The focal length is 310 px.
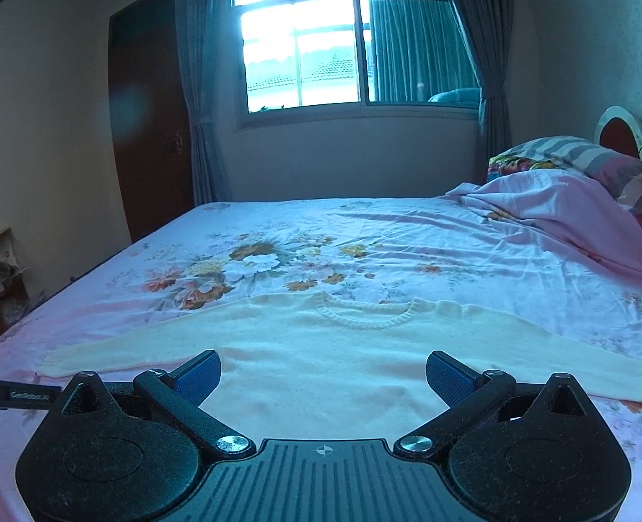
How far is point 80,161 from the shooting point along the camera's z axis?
1979mm

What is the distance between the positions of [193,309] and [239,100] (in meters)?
1.899

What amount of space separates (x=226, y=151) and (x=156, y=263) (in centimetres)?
151.2

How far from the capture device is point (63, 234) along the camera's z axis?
6.195 ft

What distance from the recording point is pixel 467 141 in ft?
5.808

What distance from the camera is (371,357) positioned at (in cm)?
40.5

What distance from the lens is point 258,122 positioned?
79.27 inches

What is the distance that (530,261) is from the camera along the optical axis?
0.625 metres

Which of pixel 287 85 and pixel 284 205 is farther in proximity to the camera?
pixel 287 85

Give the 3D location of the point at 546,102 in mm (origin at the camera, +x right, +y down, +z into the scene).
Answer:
(1482, -1077, 1474)

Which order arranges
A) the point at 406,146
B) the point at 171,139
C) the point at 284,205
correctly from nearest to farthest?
the point at 284,205 < the point at 406,146 < the point at 171,139

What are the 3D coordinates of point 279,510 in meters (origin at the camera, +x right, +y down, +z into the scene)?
(-0.007, 0.040, 0.038)

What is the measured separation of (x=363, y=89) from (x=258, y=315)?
1.896 m

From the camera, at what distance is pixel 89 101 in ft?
6.344

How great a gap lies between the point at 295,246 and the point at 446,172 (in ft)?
4.760

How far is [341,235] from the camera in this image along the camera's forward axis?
2.895 ft

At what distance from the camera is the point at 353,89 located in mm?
1943

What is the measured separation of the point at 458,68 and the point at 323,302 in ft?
7.042

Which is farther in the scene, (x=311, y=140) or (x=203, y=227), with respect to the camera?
(x=311, y=140)

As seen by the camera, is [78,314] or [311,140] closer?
[78,314]

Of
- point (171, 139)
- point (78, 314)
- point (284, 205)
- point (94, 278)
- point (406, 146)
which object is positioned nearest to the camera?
point (78, 314)

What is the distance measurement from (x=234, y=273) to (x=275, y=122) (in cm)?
163.1

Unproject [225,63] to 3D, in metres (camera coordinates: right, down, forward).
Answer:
(-0.686, -1.441, 1.868)
